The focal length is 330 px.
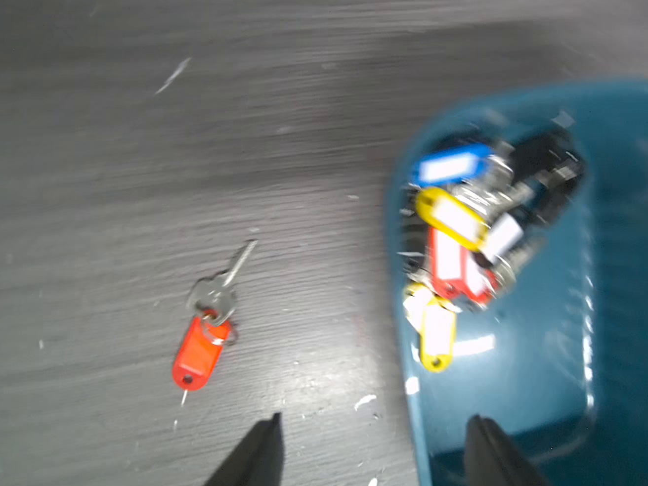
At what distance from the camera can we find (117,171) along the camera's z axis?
19.7 cm

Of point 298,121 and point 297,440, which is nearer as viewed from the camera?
point 298,121

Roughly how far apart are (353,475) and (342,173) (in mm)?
192

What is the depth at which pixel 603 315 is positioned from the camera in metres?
0.204

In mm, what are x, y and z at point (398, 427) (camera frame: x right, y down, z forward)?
(53, 120, 221)

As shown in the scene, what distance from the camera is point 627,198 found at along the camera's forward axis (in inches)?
6.94

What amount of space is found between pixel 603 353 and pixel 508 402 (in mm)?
74

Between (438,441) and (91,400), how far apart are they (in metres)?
0.220

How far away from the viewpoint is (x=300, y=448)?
22.0cm

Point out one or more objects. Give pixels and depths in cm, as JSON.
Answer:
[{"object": "red-tagged key", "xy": [200, 344], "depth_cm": 20.7}]

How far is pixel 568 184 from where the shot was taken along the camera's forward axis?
0.634 ft

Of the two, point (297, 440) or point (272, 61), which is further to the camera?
point (297, 440)

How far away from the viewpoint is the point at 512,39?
19.3 cm

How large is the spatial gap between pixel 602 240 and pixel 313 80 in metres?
0.207

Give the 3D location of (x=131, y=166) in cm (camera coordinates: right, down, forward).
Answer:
(-10.3, -3.8, 19.7)

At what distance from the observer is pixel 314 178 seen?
200 mm

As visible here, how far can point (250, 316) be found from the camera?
0.684 feet

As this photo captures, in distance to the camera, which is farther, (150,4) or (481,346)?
(481,346)
